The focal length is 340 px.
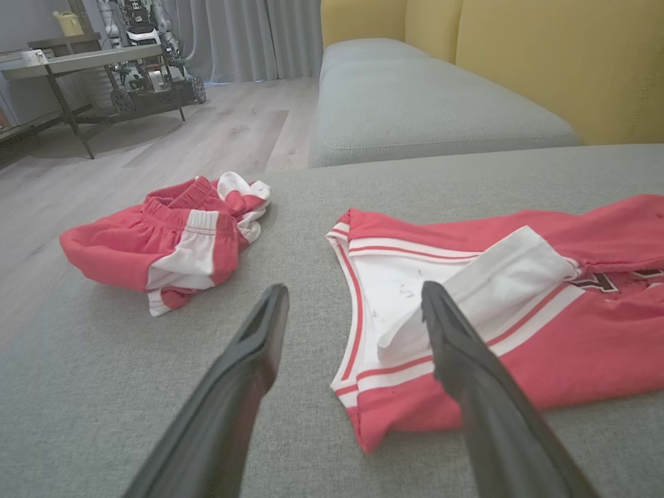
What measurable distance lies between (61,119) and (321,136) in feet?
8.004

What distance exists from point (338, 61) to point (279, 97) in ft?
3.874

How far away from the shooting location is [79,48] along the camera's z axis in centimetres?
222.3

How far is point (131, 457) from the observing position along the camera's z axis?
0.643 ft

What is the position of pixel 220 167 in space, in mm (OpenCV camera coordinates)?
(-494, -363, 1530)

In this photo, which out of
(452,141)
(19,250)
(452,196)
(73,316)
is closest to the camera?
(73,316)

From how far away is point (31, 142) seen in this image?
2180mm

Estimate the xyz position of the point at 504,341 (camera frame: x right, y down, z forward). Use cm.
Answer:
(10.7, 5.8, 20.7)

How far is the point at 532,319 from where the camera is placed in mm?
210

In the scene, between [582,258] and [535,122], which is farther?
[535,122]

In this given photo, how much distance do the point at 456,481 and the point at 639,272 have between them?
20.5 centimetres

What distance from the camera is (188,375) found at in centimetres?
22.8

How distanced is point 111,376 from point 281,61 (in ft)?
11.939

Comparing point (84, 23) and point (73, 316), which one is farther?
point (84, 23)

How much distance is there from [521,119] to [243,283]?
26.84 inches

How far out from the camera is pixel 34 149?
2.021 metres

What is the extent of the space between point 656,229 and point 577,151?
0.758 feet

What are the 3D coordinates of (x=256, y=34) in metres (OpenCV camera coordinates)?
(-0.717, -2.031, 3.153)

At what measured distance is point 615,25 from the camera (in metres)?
0.555

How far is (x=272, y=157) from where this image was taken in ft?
5.195

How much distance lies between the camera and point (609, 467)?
0.535 feet

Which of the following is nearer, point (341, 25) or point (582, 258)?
point (582, 258)

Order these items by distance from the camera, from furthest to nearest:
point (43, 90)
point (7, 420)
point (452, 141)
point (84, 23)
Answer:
point (84, 23) → point (43, 90) → point (452, 141) → point (7, 420)
